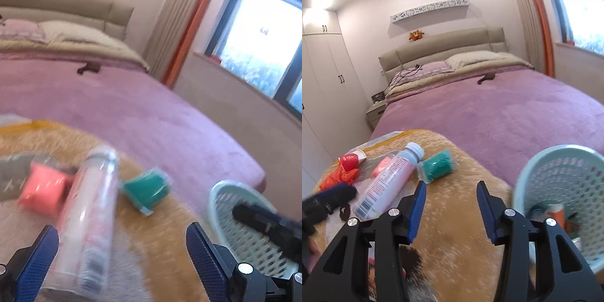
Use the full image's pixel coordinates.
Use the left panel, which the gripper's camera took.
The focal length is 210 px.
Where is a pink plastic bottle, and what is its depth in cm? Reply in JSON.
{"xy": [87, 227], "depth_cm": 15.3}
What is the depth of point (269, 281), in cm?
6.3
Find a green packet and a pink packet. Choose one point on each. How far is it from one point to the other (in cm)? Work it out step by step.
Green packet: at (147, 188), depth ≈ 24.1 cm
Pink packet: at (41, 188), depth ≈ 18.9 cm
Difference across the image ≈ 10.5 cm
Depth difference = 24.1 - 18.9 = 5.2 cm
Total distance = √(difference across the image² + depth difference²) = √(10.5² + 5.2²) = 11.7 cm
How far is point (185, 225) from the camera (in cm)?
25.3
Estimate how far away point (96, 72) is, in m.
1.270
